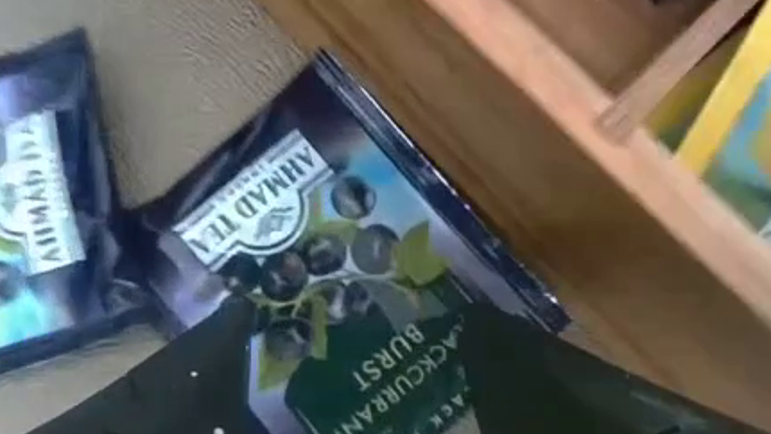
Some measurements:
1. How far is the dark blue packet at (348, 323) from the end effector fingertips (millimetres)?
3 millimetres.
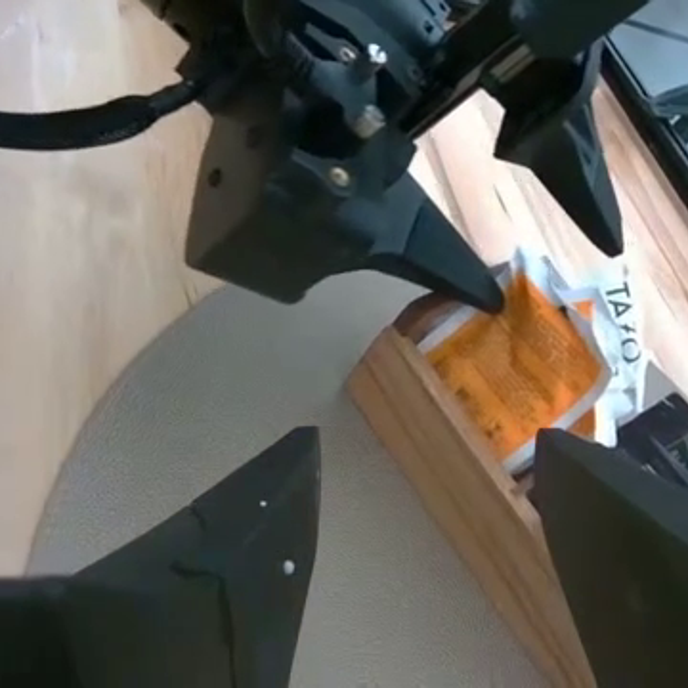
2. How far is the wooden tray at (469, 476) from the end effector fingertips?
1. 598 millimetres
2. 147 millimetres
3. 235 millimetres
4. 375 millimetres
2
